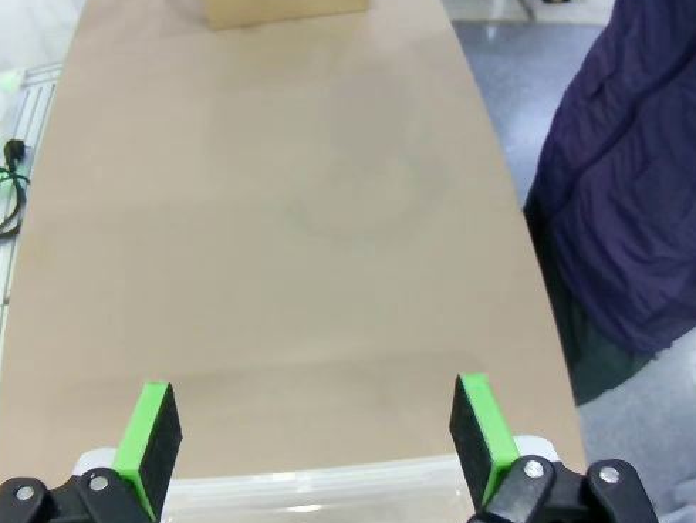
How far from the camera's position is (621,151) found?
507 millimetres

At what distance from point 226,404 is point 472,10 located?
2.190m

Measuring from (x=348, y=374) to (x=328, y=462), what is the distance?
8.5 cm

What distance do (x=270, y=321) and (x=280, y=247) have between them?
83 mm

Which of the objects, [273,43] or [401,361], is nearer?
[401,361]

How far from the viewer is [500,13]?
6.941ft

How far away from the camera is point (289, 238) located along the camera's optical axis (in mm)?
546

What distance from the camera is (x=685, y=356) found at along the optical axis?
142.3 cm

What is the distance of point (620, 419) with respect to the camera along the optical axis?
134.2cm

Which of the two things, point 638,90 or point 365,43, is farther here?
point 365,43

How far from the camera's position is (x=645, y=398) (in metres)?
1.367

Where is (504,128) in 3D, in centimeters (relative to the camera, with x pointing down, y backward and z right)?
(-48.2, -180.5, 58.3)

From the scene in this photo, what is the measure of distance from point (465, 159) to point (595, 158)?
0.528ft

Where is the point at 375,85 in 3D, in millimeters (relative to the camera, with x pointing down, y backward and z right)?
(-226, -644, 38)

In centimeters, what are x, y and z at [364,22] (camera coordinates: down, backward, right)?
(-35.1, -70.6, 2.8)

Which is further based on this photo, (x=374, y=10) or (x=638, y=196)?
(x=374, y=10)

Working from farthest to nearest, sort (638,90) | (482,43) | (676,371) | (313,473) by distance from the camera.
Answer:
(482,43) > (676,371) > (638,90) > (313,473)

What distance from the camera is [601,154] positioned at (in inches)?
21.70

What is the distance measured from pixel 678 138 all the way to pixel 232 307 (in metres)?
0.478

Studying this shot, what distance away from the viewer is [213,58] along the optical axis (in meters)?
0.673

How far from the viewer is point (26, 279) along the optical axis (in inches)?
20.54

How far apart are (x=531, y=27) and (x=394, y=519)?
2241 mm

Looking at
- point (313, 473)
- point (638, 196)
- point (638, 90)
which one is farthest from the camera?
point (638, 196)
